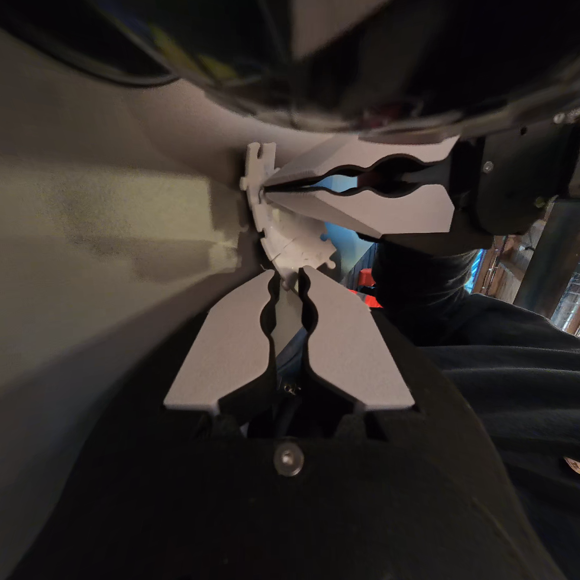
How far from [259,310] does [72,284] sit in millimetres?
55

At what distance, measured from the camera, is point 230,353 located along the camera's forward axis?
0.251 feet

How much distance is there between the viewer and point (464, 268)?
0.256 meters

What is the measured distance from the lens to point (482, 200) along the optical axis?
0.454ft

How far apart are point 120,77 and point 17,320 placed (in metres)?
0.067

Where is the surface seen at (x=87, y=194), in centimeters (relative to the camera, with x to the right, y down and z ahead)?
(-5.3, -2.5, 6.3)

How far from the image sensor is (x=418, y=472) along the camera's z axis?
0.155 ft

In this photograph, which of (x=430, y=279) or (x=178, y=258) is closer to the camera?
(x=178, y=258)

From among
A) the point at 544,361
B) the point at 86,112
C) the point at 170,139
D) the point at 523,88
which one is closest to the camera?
the point at 523,88

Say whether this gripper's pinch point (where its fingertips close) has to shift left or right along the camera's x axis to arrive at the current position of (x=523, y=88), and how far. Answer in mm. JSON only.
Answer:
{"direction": "right", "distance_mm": 35}

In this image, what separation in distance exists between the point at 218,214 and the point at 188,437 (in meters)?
0.084

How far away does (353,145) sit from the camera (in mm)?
125

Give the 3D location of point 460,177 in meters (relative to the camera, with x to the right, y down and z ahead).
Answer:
(0.100, -0.066, 0.142)

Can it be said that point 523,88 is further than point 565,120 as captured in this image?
No

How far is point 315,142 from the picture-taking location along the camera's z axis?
180 mm

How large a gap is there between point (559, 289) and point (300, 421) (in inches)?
171.65

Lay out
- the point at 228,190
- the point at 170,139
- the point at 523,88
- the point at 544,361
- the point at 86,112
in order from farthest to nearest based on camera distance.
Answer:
the point at 544,361
the point at 228,190
the point at 170,139
the point at 86,112
the point at 523,88

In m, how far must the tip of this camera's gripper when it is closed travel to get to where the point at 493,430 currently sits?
0.197

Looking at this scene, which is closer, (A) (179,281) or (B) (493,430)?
(A) (179,281)

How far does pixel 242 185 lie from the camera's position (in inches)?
4.53

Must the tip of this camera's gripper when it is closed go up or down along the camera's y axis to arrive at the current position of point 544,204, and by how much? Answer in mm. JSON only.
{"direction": "up", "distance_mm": 40}

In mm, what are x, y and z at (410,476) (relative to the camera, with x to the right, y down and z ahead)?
(23, 36, 47)

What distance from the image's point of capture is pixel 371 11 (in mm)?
30

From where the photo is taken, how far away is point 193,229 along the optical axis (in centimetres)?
9.6

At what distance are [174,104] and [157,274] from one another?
2.22 inches

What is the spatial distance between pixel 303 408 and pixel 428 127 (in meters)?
0.240

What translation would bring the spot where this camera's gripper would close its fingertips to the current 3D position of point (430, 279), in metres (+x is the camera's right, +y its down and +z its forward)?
(0.156, -0.001, 0.128)
